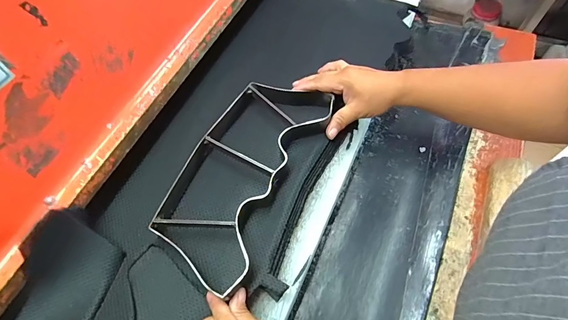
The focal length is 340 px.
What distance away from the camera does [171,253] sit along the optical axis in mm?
400

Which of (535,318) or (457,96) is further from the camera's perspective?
(457,96)

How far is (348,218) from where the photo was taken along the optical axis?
47.1 cm

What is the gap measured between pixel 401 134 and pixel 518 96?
0.555 ft

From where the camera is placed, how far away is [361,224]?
1.525 feet

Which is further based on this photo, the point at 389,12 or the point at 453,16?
the point at 453,16

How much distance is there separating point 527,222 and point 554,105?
216 mm

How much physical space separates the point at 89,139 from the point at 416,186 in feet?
1.421

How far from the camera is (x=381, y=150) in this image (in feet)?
1.737

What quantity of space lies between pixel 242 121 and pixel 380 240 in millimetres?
260

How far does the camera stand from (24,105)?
1.039 ft

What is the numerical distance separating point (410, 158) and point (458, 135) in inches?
2.99

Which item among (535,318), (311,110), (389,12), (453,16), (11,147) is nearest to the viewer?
(535,318)

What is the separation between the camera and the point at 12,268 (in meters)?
0.340

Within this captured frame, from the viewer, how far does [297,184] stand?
1.444 feet

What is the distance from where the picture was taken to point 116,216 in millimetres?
437

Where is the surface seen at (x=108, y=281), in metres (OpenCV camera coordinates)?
(-0.203, 0.140, 0.388)

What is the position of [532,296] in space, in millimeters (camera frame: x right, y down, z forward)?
(150, 82, 203)

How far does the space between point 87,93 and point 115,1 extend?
0.349ft

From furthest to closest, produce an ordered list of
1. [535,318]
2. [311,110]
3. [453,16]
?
[453,16]
[311,110]
[535,318]

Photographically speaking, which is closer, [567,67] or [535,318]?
[535,318]

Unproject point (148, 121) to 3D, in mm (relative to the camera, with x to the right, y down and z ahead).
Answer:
(-180, -51, 444)

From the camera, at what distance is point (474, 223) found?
44.3 cm
